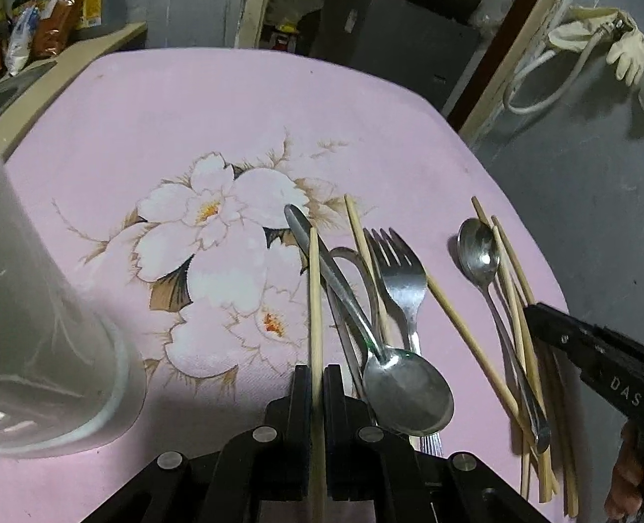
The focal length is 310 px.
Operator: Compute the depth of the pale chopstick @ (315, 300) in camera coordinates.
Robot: Approximately 14.4 centimetres.
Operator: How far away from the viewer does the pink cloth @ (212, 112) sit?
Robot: Approximately 21.6 centimetres.
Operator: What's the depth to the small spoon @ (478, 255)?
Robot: Approximately 18.2 centimetres.
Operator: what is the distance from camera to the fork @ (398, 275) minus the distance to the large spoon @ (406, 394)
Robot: Approximately 3.9 centimetres.
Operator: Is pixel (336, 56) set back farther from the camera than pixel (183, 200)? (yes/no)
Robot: Yes.
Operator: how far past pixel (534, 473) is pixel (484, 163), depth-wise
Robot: Approximately 80.1 centimetres.
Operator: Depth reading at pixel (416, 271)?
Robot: Approximately 16.6 centimetres.
